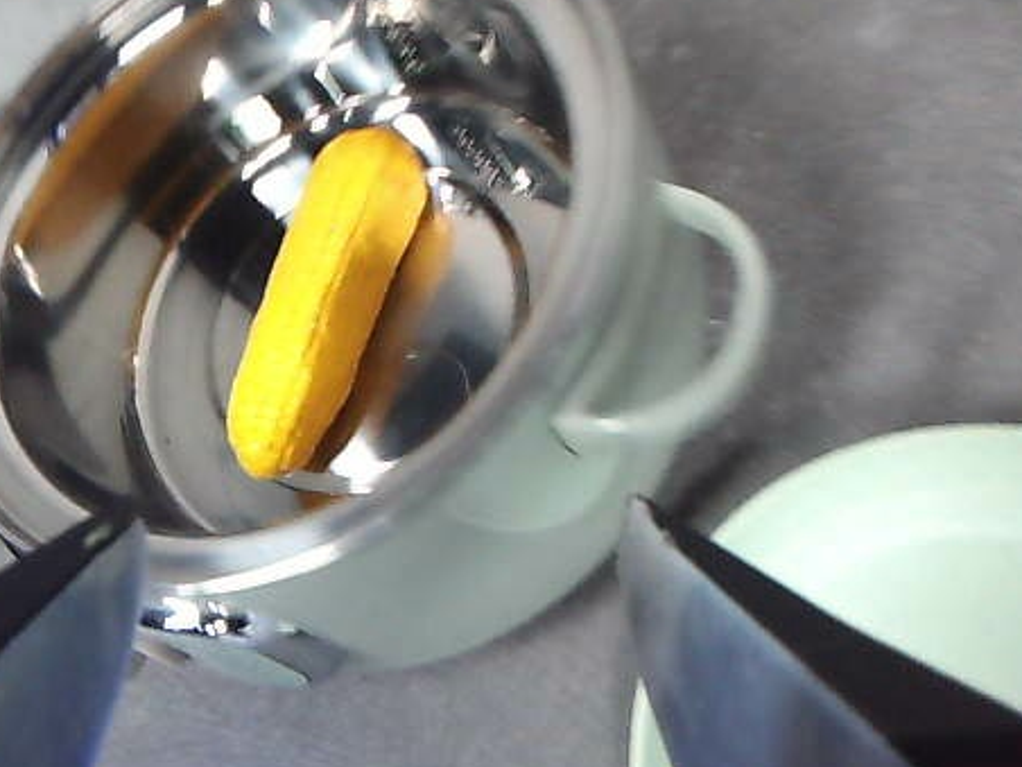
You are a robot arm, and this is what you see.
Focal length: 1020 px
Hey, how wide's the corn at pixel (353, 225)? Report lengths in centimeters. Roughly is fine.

4 centimeters

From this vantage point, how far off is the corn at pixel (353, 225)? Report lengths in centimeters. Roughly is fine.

36 centimeters

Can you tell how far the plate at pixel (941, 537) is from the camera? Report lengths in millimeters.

313 millimeters

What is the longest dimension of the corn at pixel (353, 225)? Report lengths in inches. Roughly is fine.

5 inches

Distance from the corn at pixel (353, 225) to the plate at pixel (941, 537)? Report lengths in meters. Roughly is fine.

0.21 meters

